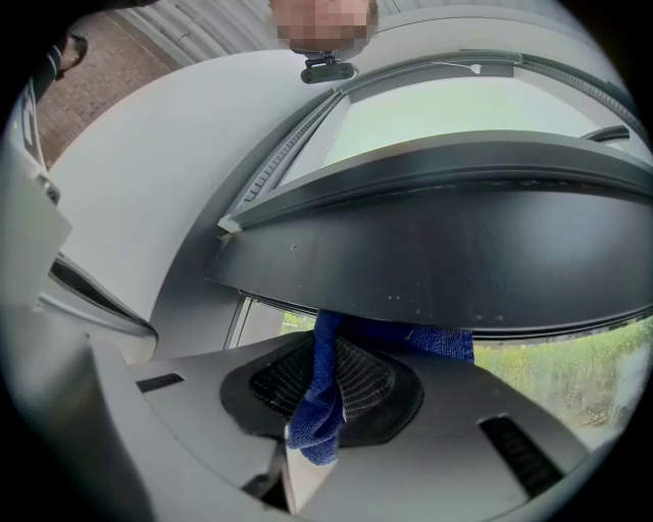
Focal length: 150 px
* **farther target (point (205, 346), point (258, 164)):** point (258, 164)
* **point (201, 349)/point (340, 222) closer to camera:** point (340, 222)
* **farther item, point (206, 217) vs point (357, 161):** point (206, 217)
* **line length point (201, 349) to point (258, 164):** 31.9 cm
